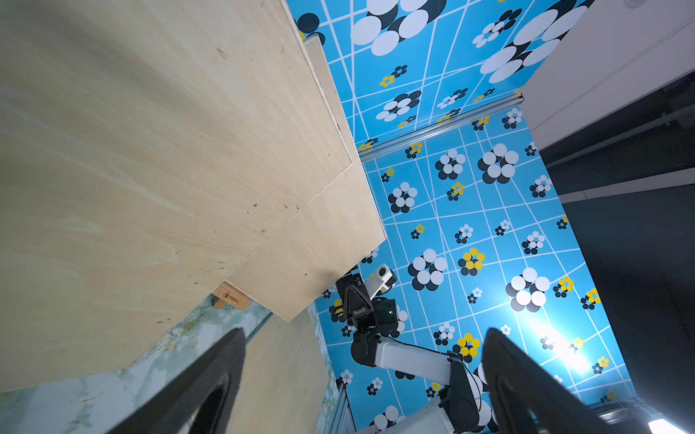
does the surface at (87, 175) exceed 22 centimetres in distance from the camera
no

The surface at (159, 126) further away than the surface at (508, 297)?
no

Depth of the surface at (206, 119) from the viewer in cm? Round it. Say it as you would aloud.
fourteen centimetres

